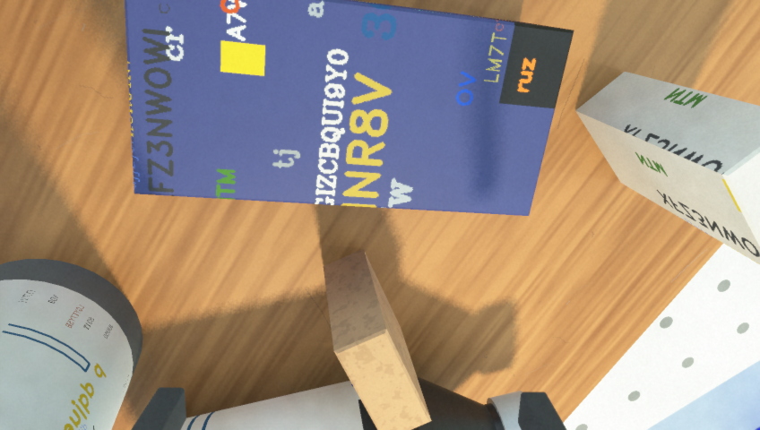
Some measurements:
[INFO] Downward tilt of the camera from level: 65°
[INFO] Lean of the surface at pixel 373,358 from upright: 90°
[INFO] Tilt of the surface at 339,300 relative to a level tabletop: 90°
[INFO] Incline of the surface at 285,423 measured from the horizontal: 87°
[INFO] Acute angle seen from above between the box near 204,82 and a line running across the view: 7°
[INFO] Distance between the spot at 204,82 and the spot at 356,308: 3 in
